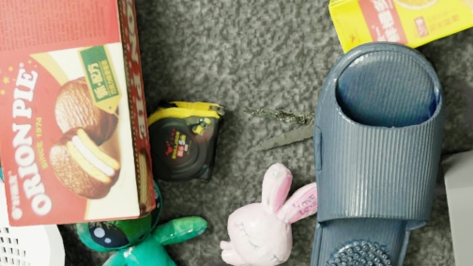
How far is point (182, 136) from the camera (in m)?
0.729
